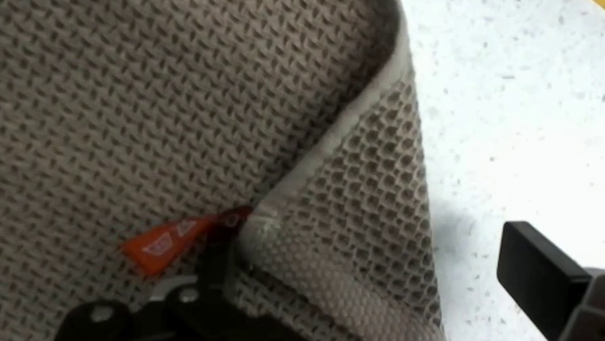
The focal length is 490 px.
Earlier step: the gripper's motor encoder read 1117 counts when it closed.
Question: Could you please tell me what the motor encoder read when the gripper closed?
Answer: 1117 counts

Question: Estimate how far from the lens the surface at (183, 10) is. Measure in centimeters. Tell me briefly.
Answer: Maybe 15 cm.

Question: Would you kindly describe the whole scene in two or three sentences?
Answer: A brownish-grey textured cloth or mat covers most of the left and middle of the view, and part of it is turned over to show its underside. A red-orange piece with pale markings sits near the fold, close to dark gripper parts at the bottom. On the right is a white speckled surface, with another black part at the lower right edge.

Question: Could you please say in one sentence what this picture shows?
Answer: A close-up view shows a brown woven fabric with a folded-over corner and a red-orange scrap beside the fold, lying on a pale speckled surface with dark gripper parts at the edges.

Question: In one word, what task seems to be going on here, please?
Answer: Folding

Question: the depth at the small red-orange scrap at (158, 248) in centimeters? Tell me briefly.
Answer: About 15 cm from the camera.

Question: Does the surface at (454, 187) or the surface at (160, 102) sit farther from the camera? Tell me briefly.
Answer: The more distant is the surface at (454, 187).

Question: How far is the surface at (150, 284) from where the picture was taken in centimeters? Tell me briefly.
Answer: Close to 15 cm.

